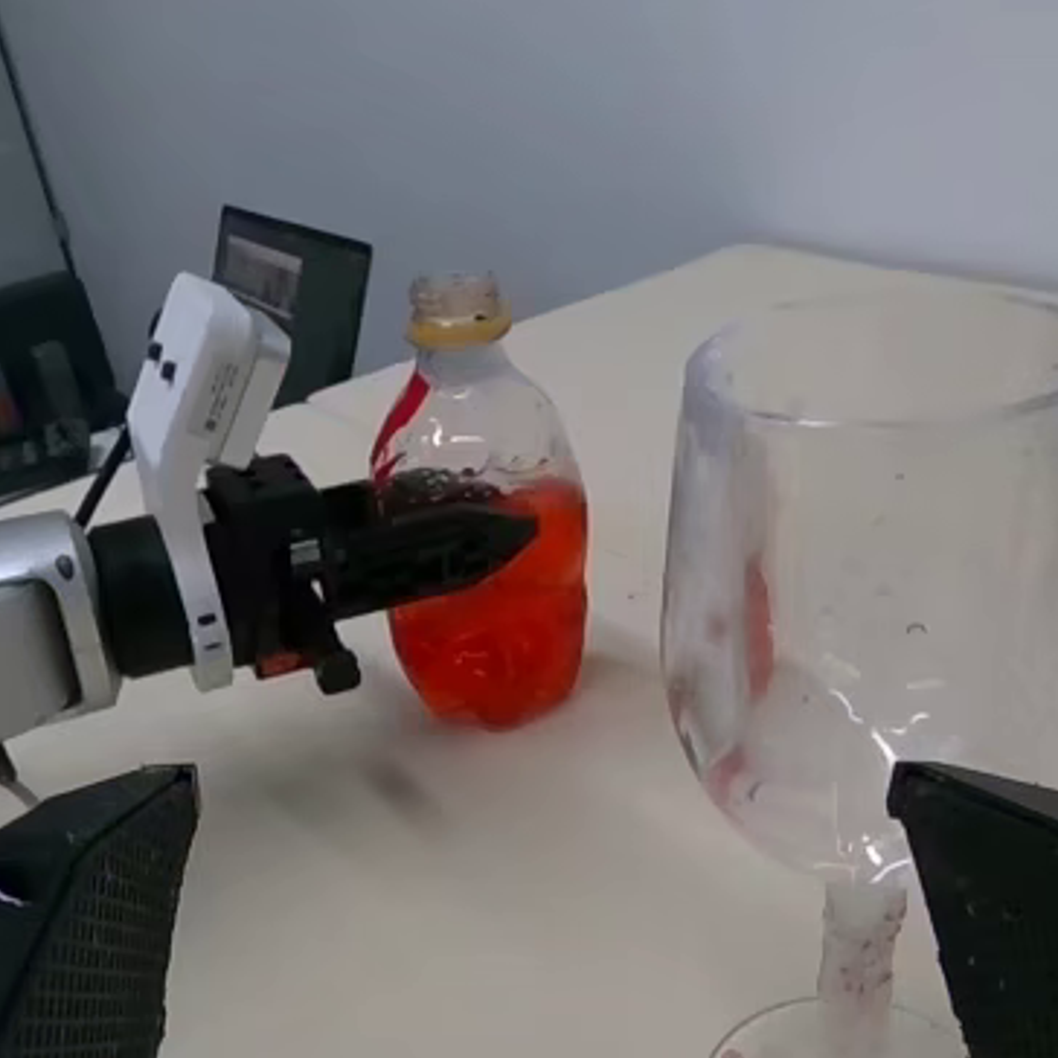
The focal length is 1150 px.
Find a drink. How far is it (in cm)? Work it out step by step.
Location: (492, 617)
Opposite edges: (453, 277), (508, 727)
Size in pixels = √((508 − 453)² + (727 − 277)²) = 453 px
Actual size ≈ 14.6 cm
Distance from the camera = focal length × actual size ÷ size in pixels = 1150 × 14.6 ÷ 453 = 37.1 cm
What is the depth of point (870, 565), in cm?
15.3
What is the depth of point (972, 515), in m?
0.147
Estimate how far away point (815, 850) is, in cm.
18.0
